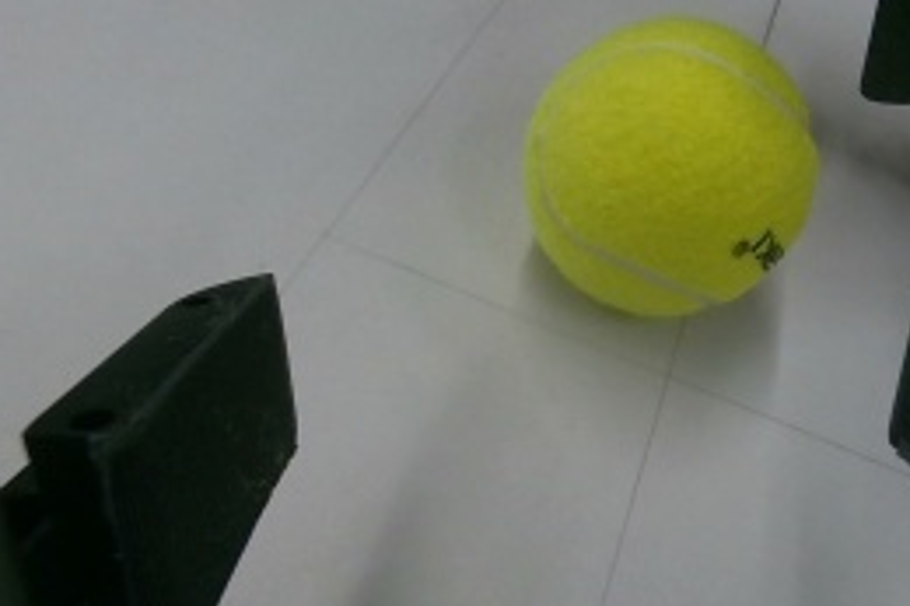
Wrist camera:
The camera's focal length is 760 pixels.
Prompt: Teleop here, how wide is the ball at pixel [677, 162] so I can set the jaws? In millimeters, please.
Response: Probably around 63 millimeters.

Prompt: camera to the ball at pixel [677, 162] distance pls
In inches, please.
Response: Looks like 5.8 inches.

